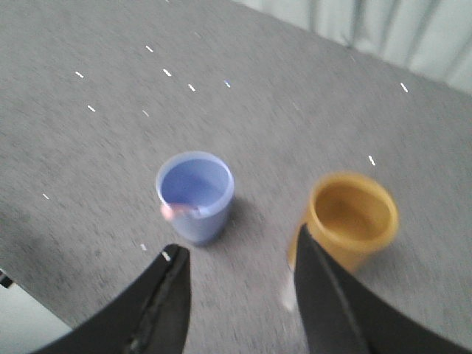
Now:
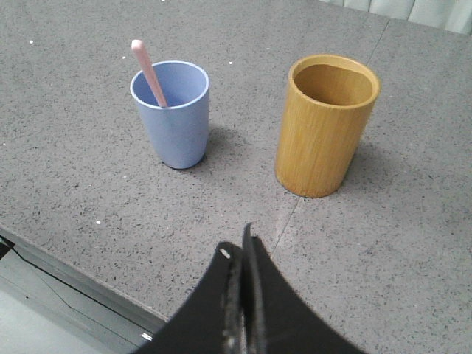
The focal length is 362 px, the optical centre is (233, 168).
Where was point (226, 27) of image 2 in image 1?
[255, 75]
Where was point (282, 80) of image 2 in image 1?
[306, 147]
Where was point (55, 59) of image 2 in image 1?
[86, 100]
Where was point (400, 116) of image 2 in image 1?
[419, 202]
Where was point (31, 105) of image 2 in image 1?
[60, 153]
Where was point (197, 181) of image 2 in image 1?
[210, 256]
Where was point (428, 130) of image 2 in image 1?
[444, 222]
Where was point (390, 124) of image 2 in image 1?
[407, 211]
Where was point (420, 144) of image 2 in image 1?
[435, 238]
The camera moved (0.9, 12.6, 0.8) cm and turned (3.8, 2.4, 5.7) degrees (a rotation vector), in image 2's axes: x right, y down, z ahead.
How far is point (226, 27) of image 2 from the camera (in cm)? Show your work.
Same point in image 1: (255, 75)
Lens distortion: small
With the camera's turn undone = (255, 75) rotated by (-3.8, -2.4, -5.7) degrees = (232, 99)
Disparity in y = 99 − 27 = 72 px
Pixels from centre = 99 − 168 = -69 px
Depth = (focal length × move down − pixels from centre × move ahead) / disparity = (362 × 12.6 − (-69) × 0.8) / 72 = (4561.2 − (-55.2)) / 72 = 4616.4 / 72 = 64.1 cm
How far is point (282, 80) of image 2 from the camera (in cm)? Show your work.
Same point in image 1: (306, 147)
Lens distortion: small
With the camera's turn undone = (306, 147) rotated by (-3.8, -2.4, -5.7) degrees = (289, 165)
Disparity in y = 165 − 80 = 85 px
Pixels from centre = 165 − 168 = -3 px
Depth = (focal length × move down − pixels from centre × move ahead) / disparity = (362 × 12.6 − (-3) × 0.8) / 85 = (4561.2 − (-2.4)) / 85 = 4563.6 / 85 = 53.7 cm
